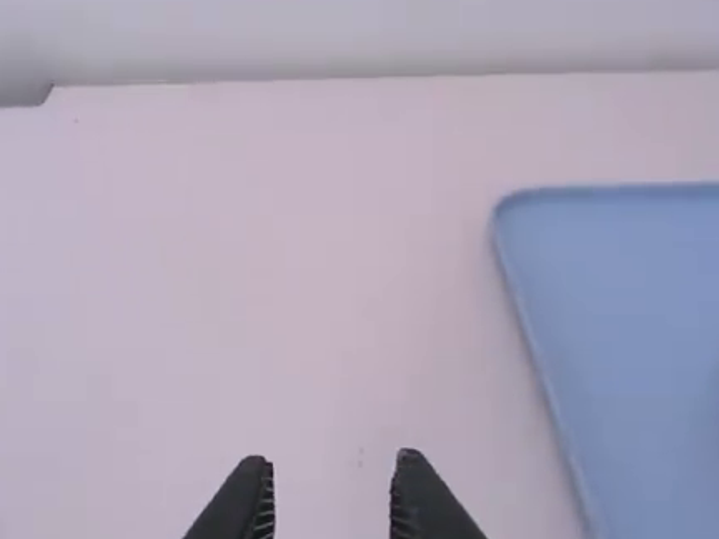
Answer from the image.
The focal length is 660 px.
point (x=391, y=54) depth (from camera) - 21.4 inches
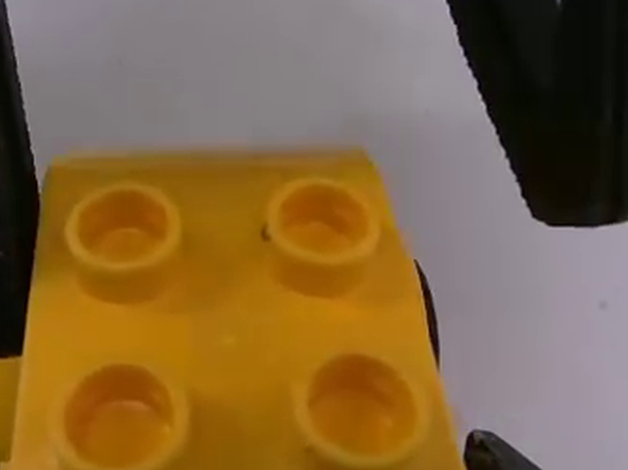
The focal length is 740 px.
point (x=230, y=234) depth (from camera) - 2.7 inches
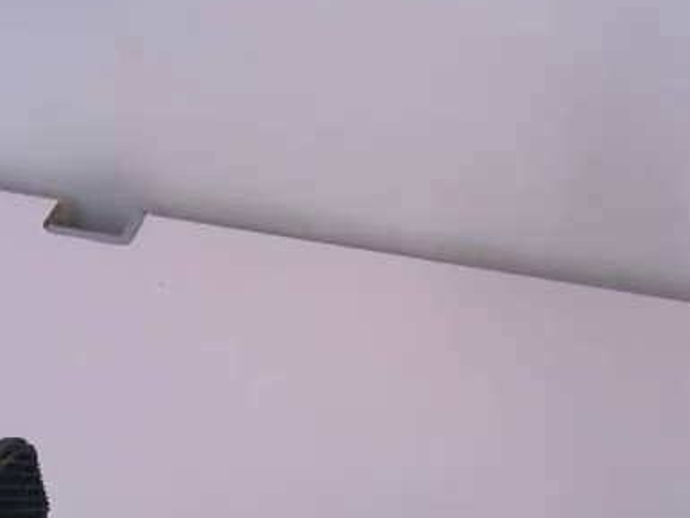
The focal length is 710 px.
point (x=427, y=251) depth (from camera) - 20.3 inches
